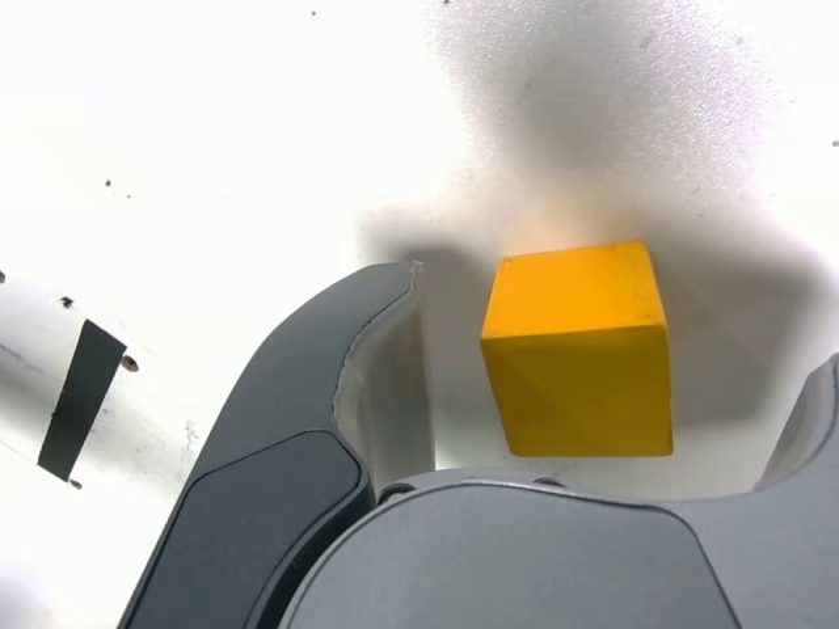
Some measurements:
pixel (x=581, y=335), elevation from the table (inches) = 1.6
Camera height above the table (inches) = 5.3
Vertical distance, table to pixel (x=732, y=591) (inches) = 4.1
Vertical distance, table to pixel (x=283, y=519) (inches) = 4.0
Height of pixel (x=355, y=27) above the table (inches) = 0.0
